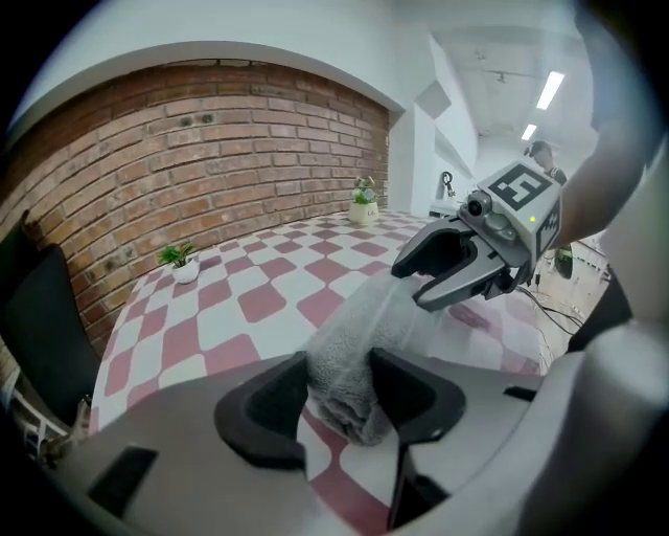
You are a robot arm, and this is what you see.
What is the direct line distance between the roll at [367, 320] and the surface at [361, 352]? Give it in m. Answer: Close to 0.022 meters.
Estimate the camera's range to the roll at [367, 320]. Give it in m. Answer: Roughly 0.108 meters from the viewpoint.
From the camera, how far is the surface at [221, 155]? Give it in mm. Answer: It's 391 millimeters away.
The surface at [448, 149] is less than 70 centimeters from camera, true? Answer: no
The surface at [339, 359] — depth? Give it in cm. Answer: It's roughly 9.3 centimeters from the lens.
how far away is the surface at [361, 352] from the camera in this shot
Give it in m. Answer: Depth: 0.095 meters.
